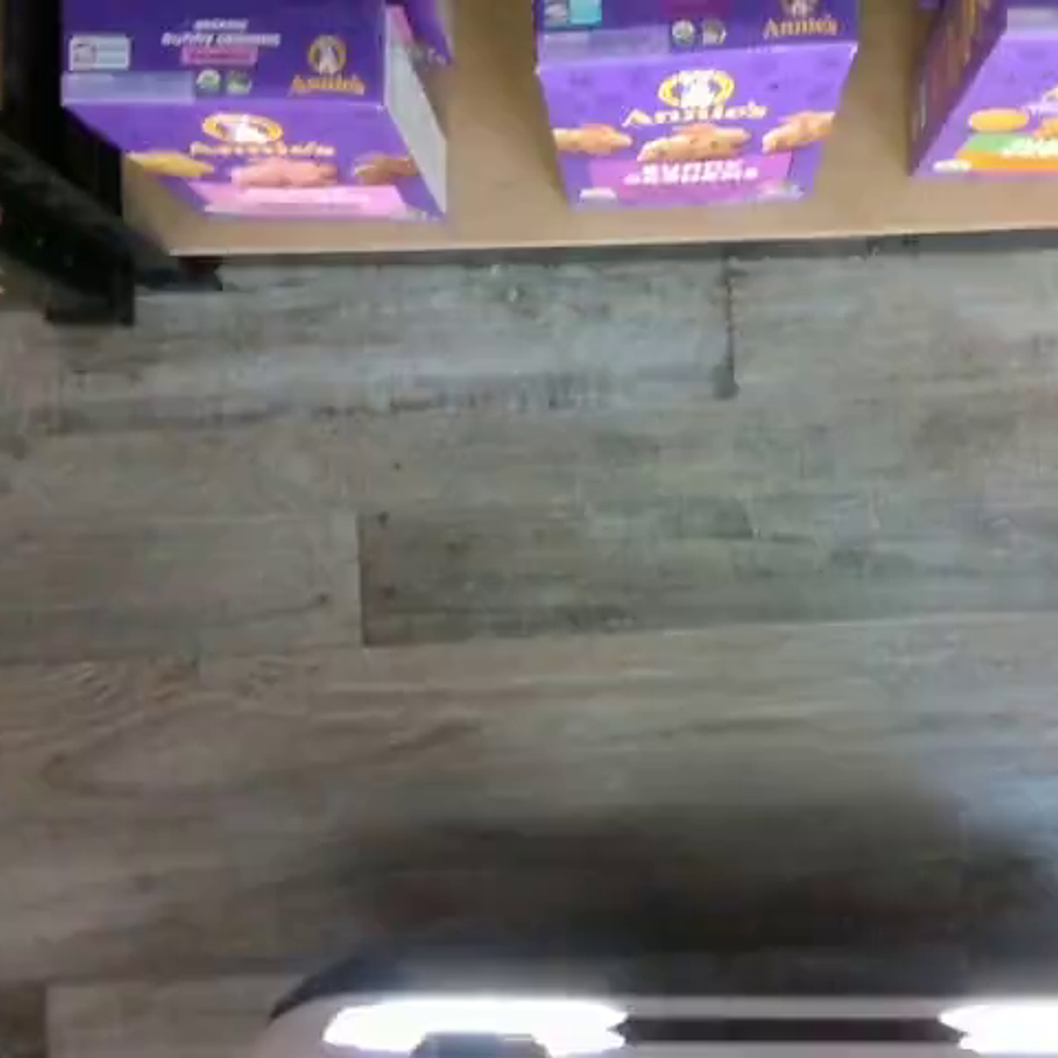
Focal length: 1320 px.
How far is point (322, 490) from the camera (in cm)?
83.4
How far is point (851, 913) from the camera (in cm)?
81.6
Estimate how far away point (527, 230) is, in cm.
77.3
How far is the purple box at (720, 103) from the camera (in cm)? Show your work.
Actual size ≈ 13.7 cm
Edge pixels: (547, 103), (838, 103)
Size in pixels = 838 − 547 = 291 px
Depth = focal length × actual size / size in pixels = 1320 × 13.7 / 291 = 62.1 cm
